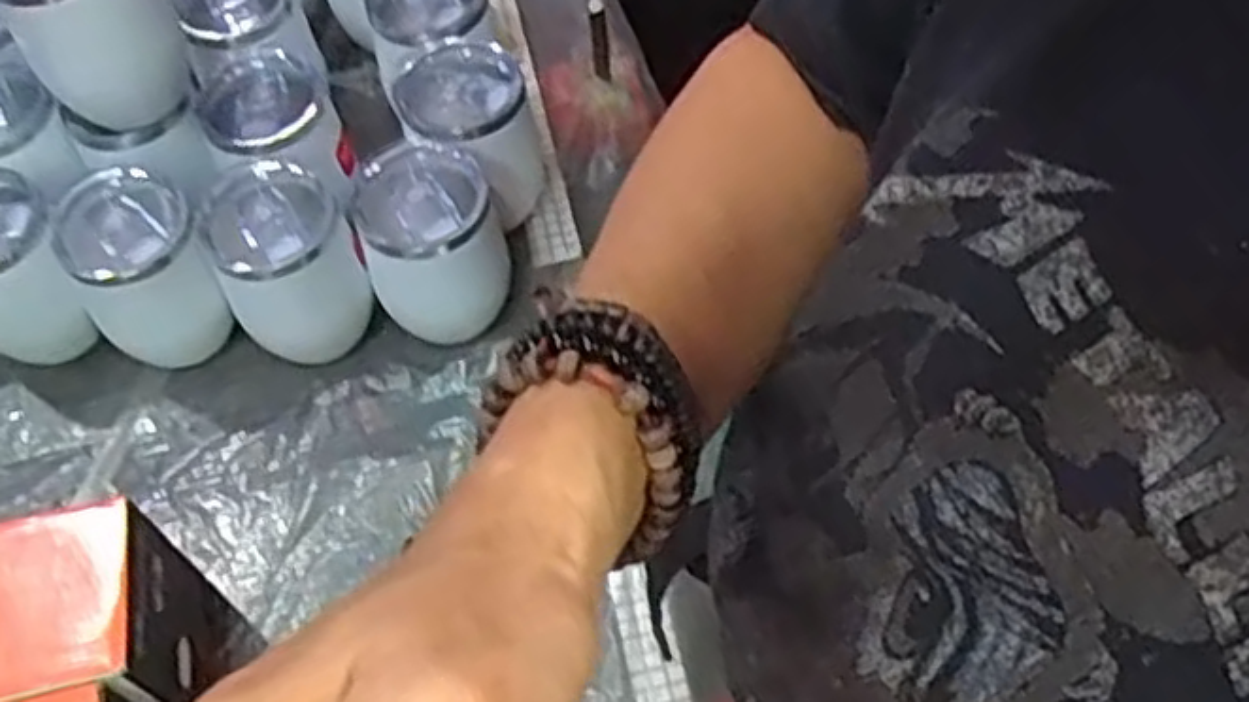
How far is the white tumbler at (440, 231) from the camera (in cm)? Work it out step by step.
Edge pixels: (432, 143), (432, 344)
True size ≈ 12.4 cm
Size in pixels = 344 − 143 = 201 px
Focal length ≈ 1160 px
Distance = focal length × true size ÷ size in pixels = 1160 × 12.4 ÷ 201 = 71.6 cm
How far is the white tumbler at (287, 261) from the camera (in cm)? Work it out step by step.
Edge pixels: (247, 163), (328, 363)
True size ≈ 13.2 cm
Size in pixels = √((328 − 247)² + (363 − 163)²) = 216 px
Distance = focal length × true size ÷ size in pixels = 1160 × 13.2 ÷ 216 = 70.9 cm
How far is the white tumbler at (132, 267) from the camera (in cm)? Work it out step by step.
Edge pixels: (102, 169), (182, 368)
True size ≈ 13.2 cm
Size in pixels = √((182 − 102)² + (368 − 169)²) = 214 px
Distance = focal length × true size ÷ size in pixels = 1160 × 13.2 ÷ 214 = 71.6 cm
